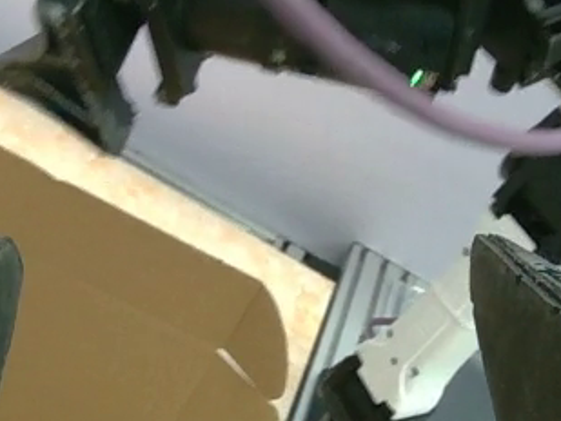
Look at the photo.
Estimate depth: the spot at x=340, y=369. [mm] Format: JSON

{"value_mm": 688}

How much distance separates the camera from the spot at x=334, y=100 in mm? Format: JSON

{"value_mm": 904}

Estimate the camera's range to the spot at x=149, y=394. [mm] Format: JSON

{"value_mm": 527}

